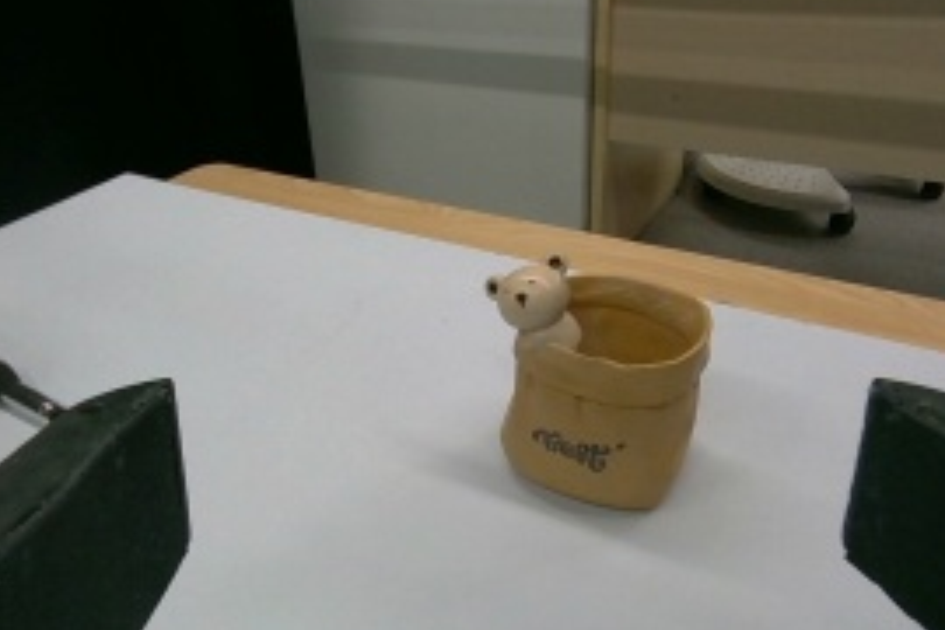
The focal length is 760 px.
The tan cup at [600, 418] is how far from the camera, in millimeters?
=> 293 mm.
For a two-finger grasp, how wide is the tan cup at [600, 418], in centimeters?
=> 6.9 cm.
